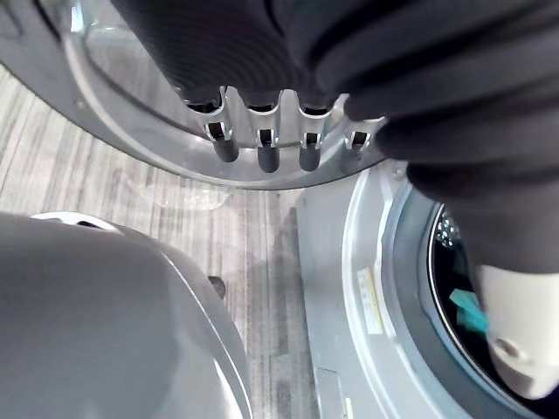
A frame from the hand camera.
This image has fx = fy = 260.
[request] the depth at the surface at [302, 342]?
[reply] Approximately 591 mm.
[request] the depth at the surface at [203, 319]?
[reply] Approximately 143 mm.
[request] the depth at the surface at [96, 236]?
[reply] Approximately 121 mm.
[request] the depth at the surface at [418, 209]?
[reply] Approximately 350 mm.
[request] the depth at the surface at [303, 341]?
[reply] Approximately 592 mm.
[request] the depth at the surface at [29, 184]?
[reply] Approximately 508 mm.
